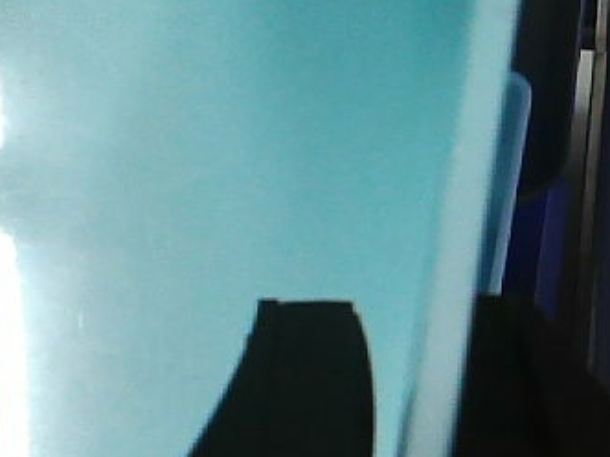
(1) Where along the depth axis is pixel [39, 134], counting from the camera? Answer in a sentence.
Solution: It's roughly 20.9 cm from the lens.
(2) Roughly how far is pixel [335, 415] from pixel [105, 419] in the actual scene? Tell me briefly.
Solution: Roughly 12.2 cm in a straight line.
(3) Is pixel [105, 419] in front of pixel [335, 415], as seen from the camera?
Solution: no
